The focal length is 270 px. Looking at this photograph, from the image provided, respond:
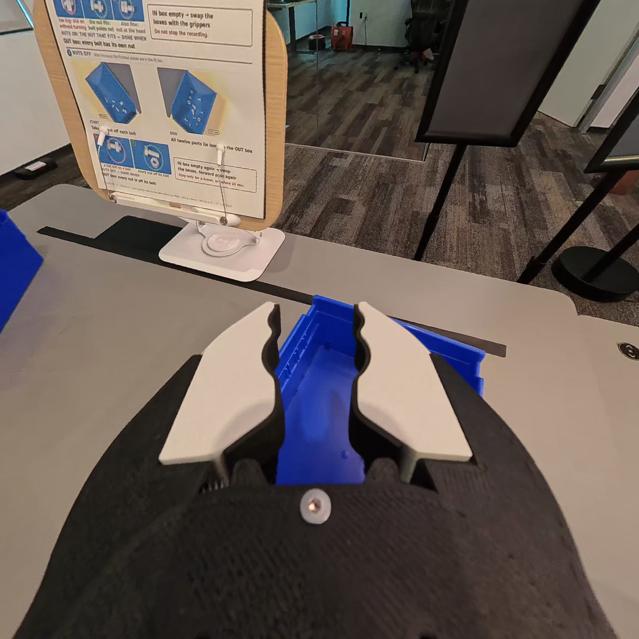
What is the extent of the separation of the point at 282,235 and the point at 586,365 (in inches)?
22.67

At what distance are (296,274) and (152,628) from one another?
1.640ft

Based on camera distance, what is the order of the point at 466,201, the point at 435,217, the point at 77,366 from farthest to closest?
1. the point at 466,201
2. the point at 435,217
3. the point at 77,366

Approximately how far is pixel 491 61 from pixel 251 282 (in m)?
0.66

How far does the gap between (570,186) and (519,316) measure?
257.4 centimetres

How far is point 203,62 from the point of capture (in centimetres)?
30.7

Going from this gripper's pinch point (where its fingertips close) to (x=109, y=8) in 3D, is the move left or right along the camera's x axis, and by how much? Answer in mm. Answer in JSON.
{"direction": "left", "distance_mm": 239}

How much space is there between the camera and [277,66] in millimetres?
295

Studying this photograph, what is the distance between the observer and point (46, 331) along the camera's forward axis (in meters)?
0.44

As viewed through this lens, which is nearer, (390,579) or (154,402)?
(390,579)

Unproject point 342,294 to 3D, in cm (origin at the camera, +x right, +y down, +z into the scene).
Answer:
(4.2, -4.5, 48.9)

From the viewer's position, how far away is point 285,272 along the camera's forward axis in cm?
52.3

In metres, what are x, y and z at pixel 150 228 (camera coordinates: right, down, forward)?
(-0.380, -0.206, 0.604)

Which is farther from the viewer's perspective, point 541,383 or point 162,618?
point 541,383

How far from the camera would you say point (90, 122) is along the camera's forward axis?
38.1 centimetres

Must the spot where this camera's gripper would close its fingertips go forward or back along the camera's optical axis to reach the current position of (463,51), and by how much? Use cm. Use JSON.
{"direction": "forward", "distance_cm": 38.7}

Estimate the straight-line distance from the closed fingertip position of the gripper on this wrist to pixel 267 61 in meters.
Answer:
0.32

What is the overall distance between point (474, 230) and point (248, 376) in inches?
82.44

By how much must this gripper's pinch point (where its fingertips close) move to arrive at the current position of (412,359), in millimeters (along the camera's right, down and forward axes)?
(33, 20, -53)

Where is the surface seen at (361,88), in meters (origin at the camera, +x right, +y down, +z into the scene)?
(0.597, -3.299, 3.831)

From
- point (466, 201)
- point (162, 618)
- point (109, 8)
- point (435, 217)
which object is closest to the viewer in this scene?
point (162, 618)

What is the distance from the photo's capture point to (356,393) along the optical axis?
79 millimetres

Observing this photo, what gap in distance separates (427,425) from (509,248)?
6.632ft

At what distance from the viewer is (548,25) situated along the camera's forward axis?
495mm

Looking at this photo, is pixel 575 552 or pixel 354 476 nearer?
pixel 575 552

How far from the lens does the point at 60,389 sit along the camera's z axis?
37.9cm

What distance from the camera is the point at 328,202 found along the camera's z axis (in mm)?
1998
